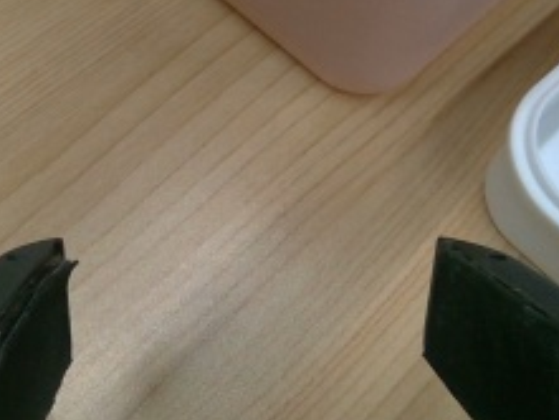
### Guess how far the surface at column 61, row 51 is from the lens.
roughly 7.0 inches

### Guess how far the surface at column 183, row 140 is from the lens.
roughly 6.7 inches

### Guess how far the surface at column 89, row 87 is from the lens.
roughly 6.8 inches

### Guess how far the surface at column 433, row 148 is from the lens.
roughly 7.0 inches

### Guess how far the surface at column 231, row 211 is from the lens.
roughly 6.4 inches

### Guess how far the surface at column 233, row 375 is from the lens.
roughly 5.7 inches

